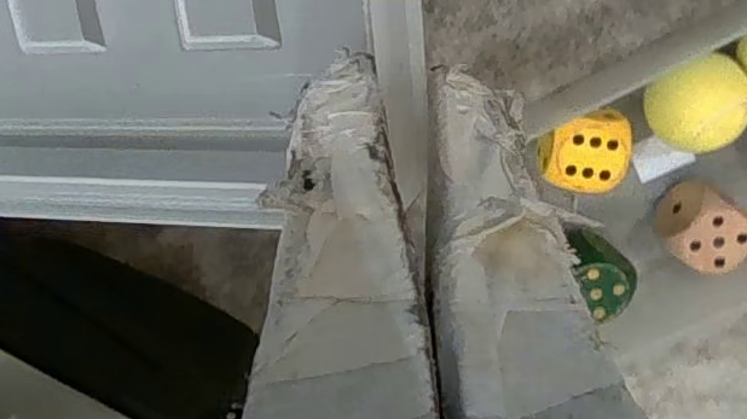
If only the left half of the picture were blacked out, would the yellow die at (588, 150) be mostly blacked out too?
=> no
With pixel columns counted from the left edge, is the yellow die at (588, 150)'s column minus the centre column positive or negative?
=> positive
